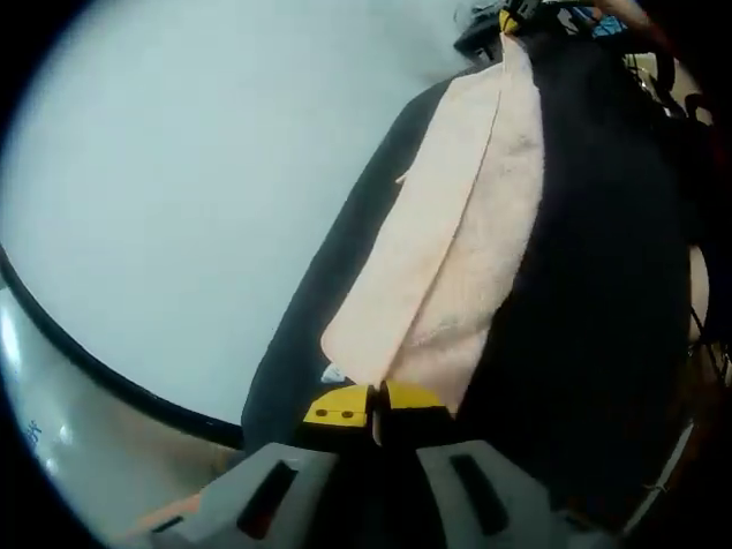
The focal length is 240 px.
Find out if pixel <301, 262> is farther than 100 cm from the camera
no
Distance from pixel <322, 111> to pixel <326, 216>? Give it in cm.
30.9 cm
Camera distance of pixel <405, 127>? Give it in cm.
58.9 cm
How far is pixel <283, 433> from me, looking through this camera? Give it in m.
0.343 m
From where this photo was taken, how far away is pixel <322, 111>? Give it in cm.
56.3 cm
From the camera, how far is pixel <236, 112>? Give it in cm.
44.6 cm
